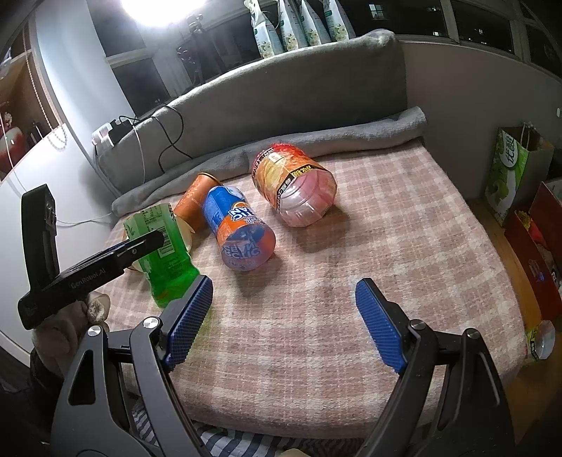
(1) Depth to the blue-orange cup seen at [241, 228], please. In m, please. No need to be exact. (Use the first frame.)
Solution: 0.22 metres
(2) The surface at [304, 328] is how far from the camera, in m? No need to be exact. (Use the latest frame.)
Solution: 0.18 metres
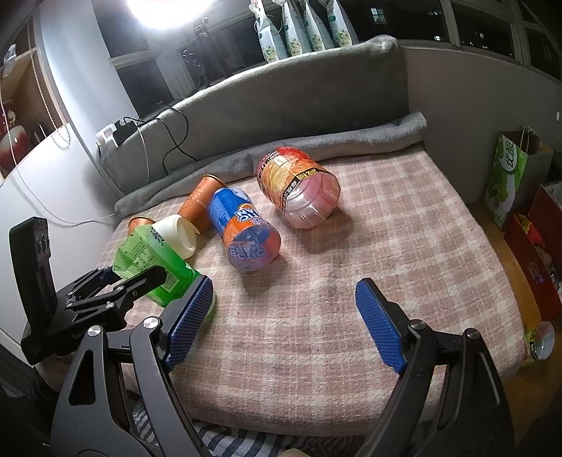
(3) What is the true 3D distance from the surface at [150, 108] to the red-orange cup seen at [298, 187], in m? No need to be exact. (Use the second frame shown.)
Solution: 1.06 metres
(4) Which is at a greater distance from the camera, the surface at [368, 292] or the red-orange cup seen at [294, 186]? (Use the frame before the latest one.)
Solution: the red-orange cup seen at [294, 186]
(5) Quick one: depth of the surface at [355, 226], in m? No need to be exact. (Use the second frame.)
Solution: 0.26 metres
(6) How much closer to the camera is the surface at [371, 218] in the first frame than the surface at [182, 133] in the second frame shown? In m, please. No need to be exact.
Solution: 0.17 metres
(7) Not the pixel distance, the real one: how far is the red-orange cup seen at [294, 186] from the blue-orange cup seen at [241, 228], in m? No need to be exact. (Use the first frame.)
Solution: 0.07 metres
